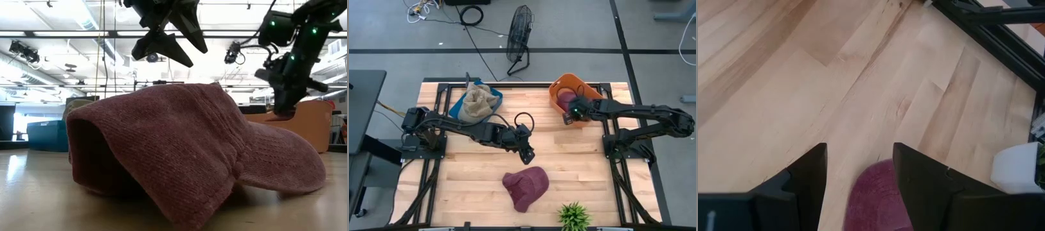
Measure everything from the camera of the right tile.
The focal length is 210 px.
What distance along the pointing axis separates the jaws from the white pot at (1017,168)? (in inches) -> Roughly 6.4 inches ahead of the tips.
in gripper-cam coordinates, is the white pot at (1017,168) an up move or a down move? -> The gripper should go down.
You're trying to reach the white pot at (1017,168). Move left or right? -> Right, I think.
